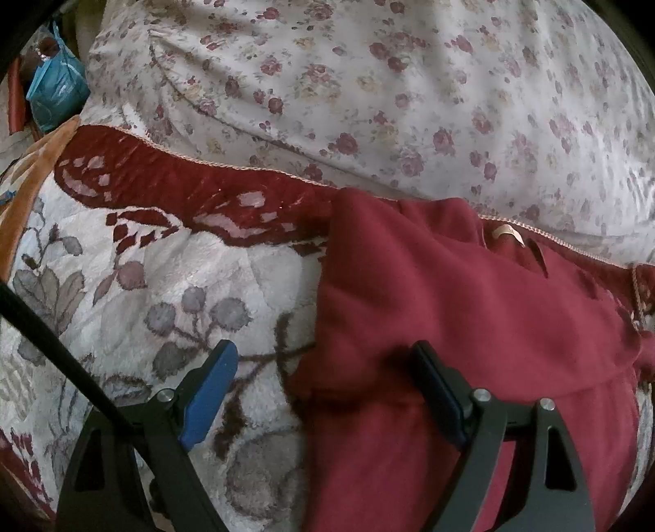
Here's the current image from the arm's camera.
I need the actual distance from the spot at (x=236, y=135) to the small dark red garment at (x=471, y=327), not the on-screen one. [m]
Roughly 0.314 metres.
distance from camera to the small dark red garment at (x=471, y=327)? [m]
Roughly 0.117 metres.
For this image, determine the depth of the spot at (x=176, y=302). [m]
Roughly 0.149 metres.
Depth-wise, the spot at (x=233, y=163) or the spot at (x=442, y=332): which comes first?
The spot at (x=442, y=332).
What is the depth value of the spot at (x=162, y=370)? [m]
Roughly 0.121 metres.
